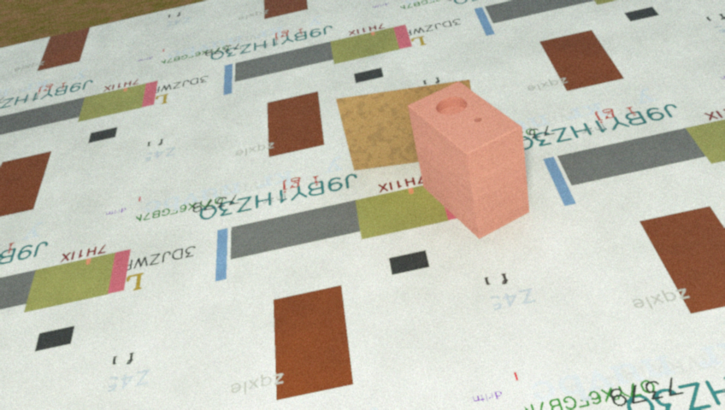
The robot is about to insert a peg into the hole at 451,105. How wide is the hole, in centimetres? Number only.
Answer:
1.8
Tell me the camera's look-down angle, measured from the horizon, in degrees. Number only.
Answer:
39
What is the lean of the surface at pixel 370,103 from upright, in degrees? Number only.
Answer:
0
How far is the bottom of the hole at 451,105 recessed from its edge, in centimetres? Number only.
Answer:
0.6
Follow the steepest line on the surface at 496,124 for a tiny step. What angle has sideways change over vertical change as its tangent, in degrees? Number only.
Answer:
90
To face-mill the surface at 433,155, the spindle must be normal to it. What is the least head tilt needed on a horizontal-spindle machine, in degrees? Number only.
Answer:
0
